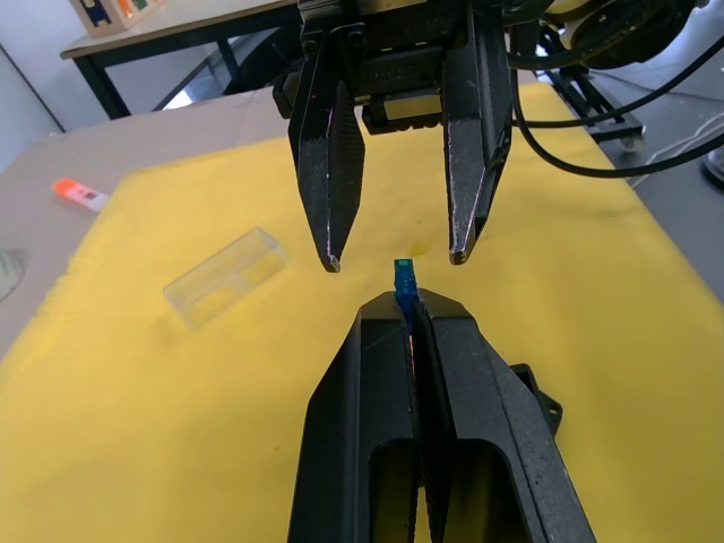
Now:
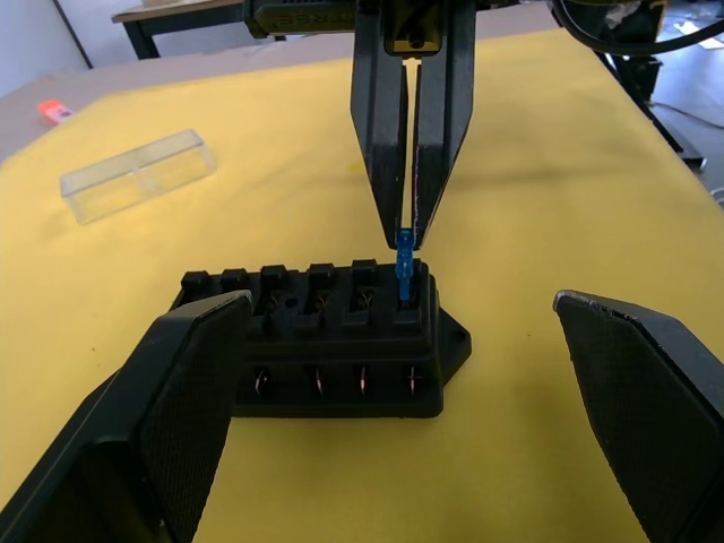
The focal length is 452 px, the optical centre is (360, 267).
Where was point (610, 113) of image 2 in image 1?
[597, 178]
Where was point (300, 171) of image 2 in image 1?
[364, 257]
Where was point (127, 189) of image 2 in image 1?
[221, 291]
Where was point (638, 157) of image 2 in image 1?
[628, 223]
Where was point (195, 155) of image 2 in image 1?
[265, 250]
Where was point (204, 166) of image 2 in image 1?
[277, 260]
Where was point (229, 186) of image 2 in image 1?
[307, 277]
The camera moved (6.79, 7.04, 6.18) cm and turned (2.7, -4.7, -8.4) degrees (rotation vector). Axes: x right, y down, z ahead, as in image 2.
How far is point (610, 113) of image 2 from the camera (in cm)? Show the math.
Same point in image 1: (597, 178)
Lens distortion: small
Corrected for the turn = (597, 178) rotated by (-2.7, 4.7, 8.4) degrees = (654, 236)
Parallax in y = 236 − 113 = 123 px
Pixels from centre = 236 − 267 = -31 px
Depth = (focal length × move down − pixels from centre × move ahead) ÷ parallax = (452 × 7.04 − (-31) × 6.18) ÷ 123 = (3182.08 − (-191.58)) ÷ 123 = 3373.66 ÷ 123 = 27.4 cm
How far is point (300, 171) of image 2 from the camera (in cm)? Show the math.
Same point in image 1: (364, 257)
Lens distortion: small
Corrected for the turn = (364, 257) rotated by (-2.7, 4.7, 8.4) degrees = (401, 282)
Parallax in y = 282 − 171 = 111 px
Pixels from centre = 282 − 267 = 15 px
Depth = (focal length × move down − pixels from centre × move ahead) ÷ parallax = (452 × 7.04 − 15 × 6.18) ÷ 111 = (3182.08 − 92.7) ÷ 111 = 3089.38 ÷ 111 = 27.8 cm
